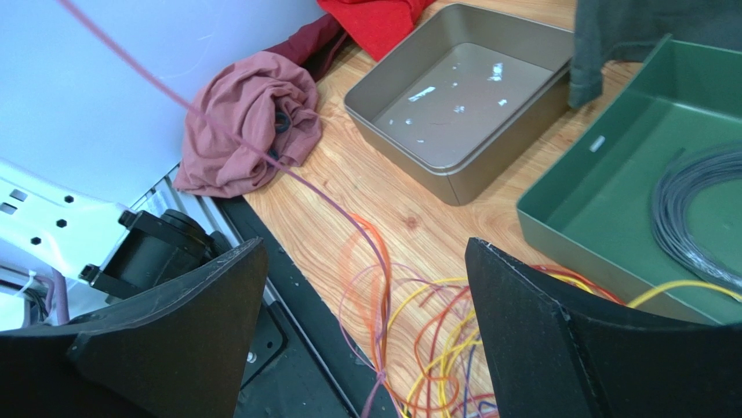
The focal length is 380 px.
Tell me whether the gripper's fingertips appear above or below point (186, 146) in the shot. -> below
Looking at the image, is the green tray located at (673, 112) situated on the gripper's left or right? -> right
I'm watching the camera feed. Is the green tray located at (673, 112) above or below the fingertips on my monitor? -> above
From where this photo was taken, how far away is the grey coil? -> ~28.2 cm
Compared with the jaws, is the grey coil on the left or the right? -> right
